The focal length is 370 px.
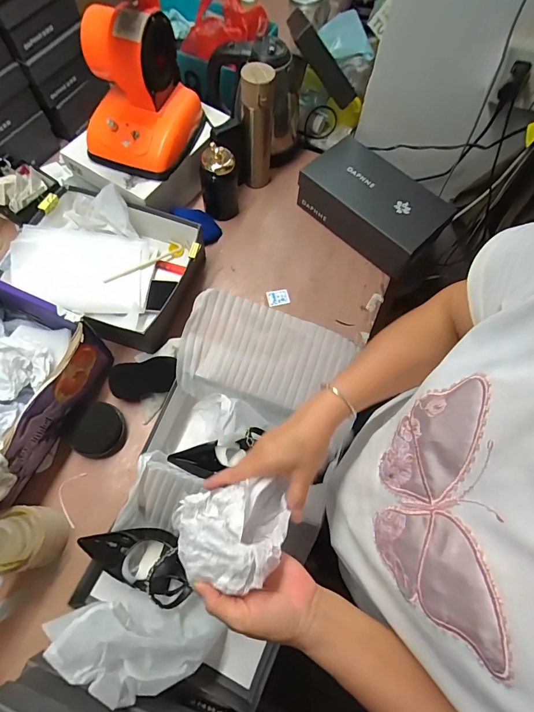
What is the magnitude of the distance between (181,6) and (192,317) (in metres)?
0.873

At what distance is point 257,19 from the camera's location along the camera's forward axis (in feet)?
2.735

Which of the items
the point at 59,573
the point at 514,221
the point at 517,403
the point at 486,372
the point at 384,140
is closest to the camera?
the point at 517,403

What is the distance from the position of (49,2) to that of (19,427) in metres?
0.778

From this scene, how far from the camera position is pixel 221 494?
1.316 ft

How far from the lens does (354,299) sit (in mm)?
781

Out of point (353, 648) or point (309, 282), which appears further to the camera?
point (309, 282)

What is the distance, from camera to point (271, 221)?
2.818 feet

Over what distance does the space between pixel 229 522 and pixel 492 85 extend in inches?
32.86

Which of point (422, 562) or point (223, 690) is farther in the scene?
point (223, 690)

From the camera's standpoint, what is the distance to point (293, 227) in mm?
855

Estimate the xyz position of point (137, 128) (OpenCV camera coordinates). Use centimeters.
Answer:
(-23.9, -42.2, 69.1)

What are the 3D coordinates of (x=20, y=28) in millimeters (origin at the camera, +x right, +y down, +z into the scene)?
(-460, -611, 696)

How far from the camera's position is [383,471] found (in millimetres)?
357

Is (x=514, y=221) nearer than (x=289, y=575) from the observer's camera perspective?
No

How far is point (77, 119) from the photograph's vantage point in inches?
34.42

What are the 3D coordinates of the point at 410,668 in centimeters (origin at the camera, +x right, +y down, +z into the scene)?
(12.6, 27.3, 32.6)

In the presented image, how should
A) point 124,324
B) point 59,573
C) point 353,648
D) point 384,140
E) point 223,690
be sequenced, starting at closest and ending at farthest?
point 353,648
point 223,690
point 59,573
point 124,324
point 384,140

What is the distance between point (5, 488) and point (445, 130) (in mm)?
1126

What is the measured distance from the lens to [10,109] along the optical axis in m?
0.766

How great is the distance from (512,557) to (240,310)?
18.76 inches

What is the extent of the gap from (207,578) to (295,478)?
128 mm

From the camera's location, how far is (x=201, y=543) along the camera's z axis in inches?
13.65
